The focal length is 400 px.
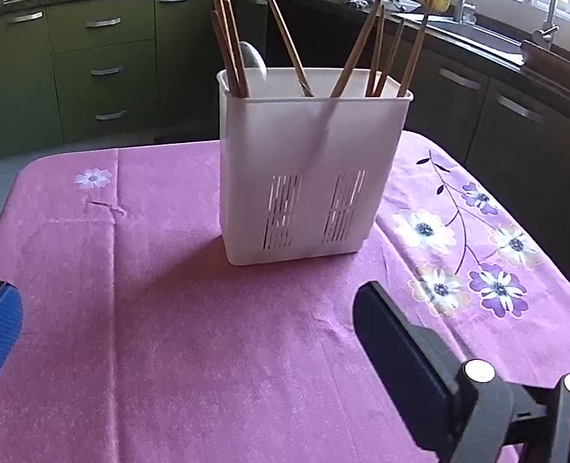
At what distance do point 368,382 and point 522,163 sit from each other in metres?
0.80

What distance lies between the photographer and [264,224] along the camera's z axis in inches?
12.79

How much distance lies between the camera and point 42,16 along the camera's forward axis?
3.972 feet

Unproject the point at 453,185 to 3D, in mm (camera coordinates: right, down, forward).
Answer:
(228, -53, 503)

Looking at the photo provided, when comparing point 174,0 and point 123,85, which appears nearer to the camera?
point 174,0

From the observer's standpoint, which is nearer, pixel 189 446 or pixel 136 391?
pixel 189 446

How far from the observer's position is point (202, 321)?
0.30 m

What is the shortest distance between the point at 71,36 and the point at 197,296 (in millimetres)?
1538

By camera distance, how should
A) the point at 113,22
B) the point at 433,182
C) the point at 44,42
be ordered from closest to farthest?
1. the point at 433,182
2. the point at 44,42
3. the point at 113,22

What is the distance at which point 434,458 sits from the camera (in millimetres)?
235

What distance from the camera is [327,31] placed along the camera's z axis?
1.25 m

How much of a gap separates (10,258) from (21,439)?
18.2cm

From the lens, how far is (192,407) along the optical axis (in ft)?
0.81

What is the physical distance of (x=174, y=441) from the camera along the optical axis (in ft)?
0.74

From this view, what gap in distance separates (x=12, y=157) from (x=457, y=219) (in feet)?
5.95

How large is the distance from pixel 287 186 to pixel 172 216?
14.5 cm

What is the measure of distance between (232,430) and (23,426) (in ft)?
0.45

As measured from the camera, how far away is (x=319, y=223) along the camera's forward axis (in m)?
0.34

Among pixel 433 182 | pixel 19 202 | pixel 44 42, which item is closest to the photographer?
pixel 19 202

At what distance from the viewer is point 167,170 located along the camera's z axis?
1.481 feet

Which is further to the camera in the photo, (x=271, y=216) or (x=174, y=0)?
(x=174, y=0)

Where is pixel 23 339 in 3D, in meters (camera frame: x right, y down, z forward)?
(-0.191, 0.090, 0.252)

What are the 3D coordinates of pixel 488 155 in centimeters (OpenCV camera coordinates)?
(52.8, -16.7, 91.8)
